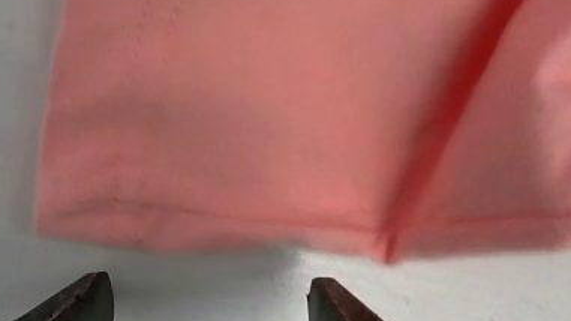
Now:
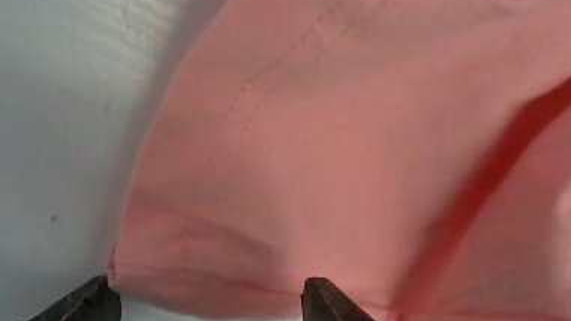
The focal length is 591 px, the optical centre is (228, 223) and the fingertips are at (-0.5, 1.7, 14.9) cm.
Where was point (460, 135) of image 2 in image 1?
[429, 14]
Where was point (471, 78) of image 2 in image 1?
out of view
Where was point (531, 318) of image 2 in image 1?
[526, 218]
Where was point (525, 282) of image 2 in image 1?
[517, 177]
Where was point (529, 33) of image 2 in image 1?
out of view
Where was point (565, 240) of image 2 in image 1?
[549, 118]
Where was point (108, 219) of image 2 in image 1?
[27, 152]
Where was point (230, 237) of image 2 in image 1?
[170, 161]
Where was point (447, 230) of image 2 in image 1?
[435, 130]
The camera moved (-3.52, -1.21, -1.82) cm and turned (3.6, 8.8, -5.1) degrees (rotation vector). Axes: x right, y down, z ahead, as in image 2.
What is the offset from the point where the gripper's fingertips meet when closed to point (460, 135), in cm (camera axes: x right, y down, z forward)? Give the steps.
Same point in image 1: (429, 14)
Lens distortion: small
With the camera's turn undone = (429, 14) rotated by (-3.6, -8.8, 5.1) degrees = (344, 76)
Shift in x = 344 - 460 = -116 px
Pixels from centre = 344 - 228 = 116 px
Depth = (focal length * move right - pixels from centre * move ahead) / shift = (591 * (-3.52) - 116 * (-1.82)) / (-116) = (-2080.32 - (-211.12)) / (-116) = -1869.2 / (-116) = 16.1 cm
Right of the camera = (x - centre x) * depth / focal length = (460 - 228) * 16.1 / 591 = 6.3 cm
Down from the camera = (y - centre y) * depth / focal length = (135 - 223) * 16.1 / 591 = -2.4 cm
From the fingertips = (right, down, depth) - fingertips = (6.3, -2.4, 16.1) - (-0.5, 1.7, 14.9) = (6.8, -4.1, 1.2) cm
If I closed now, would that point be between the fingertips? no
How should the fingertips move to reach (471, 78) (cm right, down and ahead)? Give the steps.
Same point in image 1: out of view, so can't triangulate
Estimated depth ~ 14.6 cm
Right of the camera = (x - centre x) * depth / focal length = (471 - 228) * 14.6 / 591 = 6.0 cm
Down from the camera = (y - centre y) * depth / focal length = (78 - 223) * 14.6 / 591 = -3.6 cm
From the fingertips = (right, down, depth) - fingertips = (6.0, -3.6, 14.6) - (-0.5, 1.7, 14.9) = (6.5, -5.3, -0.3) cm
If I closed now, would that point be between the fingertips? no
